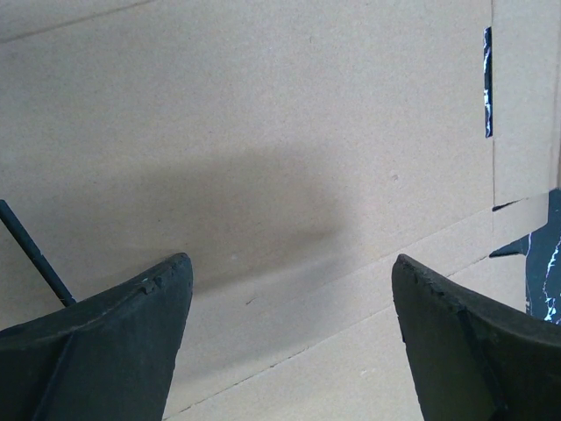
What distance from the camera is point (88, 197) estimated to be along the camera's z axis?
0.132m

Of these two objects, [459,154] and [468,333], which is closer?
[468,333]

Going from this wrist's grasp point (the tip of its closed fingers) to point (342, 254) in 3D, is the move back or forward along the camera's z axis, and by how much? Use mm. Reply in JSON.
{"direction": "forward", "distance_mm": 26}

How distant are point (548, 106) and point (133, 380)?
0.215m

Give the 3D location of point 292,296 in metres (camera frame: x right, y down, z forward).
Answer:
(0.006, 0.040, 0.175)

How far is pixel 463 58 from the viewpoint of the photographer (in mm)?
158

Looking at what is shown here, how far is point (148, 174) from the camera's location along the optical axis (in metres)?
0.135

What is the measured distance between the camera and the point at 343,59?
142mm

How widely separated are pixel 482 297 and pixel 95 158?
0.407ft

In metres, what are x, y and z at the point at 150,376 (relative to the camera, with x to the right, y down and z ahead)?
(-0.037, 0.047, 0.108)

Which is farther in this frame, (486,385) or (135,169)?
(135,169)

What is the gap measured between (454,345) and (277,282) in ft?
0.304

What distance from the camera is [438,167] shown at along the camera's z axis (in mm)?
175

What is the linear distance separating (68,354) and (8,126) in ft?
0.270

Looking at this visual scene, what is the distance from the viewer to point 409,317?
0.398 ft

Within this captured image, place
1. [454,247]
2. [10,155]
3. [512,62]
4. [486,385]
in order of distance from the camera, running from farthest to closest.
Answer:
[454,247] → [512,62] → [10,155] → [486,385]

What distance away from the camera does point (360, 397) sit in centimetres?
21.8

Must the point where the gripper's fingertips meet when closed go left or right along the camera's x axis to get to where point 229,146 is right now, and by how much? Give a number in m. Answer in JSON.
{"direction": "left", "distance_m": 0.023}

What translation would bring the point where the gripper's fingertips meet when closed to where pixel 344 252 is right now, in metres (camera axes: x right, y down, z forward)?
(0.026, 0.000, 0.026)

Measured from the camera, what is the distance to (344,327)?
19.3 cm

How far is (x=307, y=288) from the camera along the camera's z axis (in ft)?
0.577

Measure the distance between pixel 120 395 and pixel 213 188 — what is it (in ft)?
0.250

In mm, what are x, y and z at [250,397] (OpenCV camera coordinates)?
(-15, 94, 190)

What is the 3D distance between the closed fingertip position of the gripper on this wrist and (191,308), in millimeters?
48

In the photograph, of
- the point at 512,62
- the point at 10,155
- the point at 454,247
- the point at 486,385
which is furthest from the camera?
the point at 454,247

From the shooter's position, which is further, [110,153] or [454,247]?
[454,247]

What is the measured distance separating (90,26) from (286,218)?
0.308 ft
